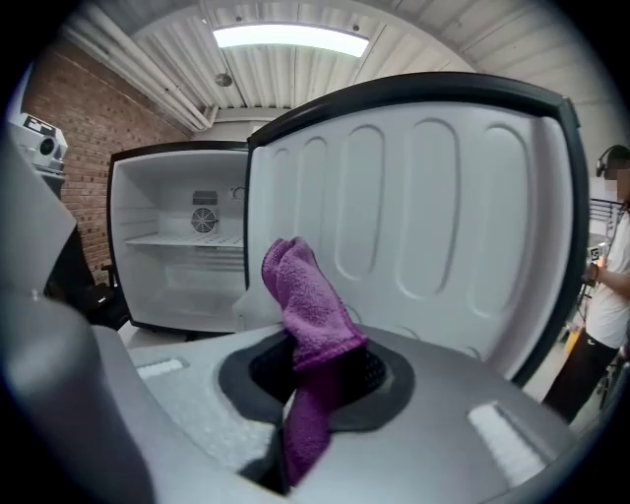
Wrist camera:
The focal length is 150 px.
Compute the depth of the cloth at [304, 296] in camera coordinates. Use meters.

0.089 meters

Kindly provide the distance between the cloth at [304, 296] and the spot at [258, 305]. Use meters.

0.164 meters

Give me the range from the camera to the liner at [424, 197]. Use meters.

0.097 meters

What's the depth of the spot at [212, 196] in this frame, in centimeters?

39.5 centimeters

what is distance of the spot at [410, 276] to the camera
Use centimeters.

10.9 centimeters

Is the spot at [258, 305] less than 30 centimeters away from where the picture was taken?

yes

